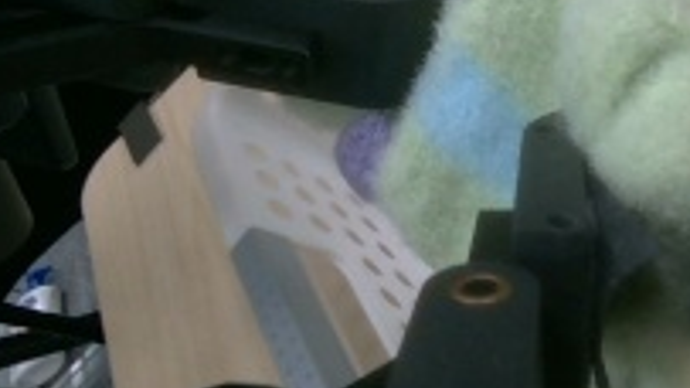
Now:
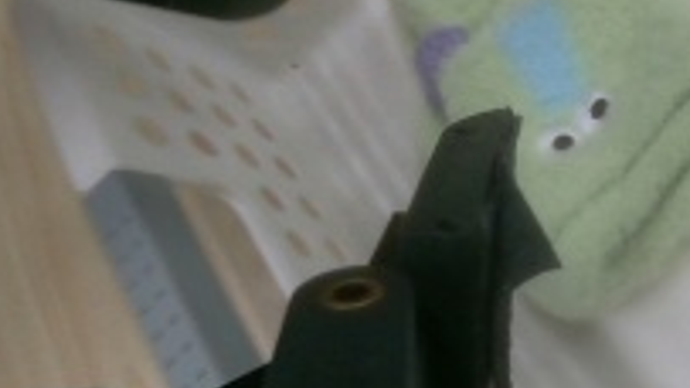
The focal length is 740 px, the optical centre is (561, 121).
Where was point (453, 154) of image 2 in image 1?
on the gripper
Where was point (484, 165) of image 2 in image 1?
on the gripper
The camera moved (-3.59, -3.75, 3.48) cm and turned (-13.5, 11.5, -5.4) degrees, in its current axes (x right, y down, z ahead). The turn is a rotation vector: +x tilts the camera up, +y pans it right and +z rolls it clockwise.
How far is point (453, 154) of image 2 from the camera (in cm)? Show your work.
In image 1: it moves with the camera, so can't triangulate
Estimated depth ≈ 9.1 cm
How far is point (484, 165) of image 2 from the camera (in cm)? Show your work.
In image 1: it moves with the camera, so can't triangulate
Estimated depth ≈ 8.8 cm
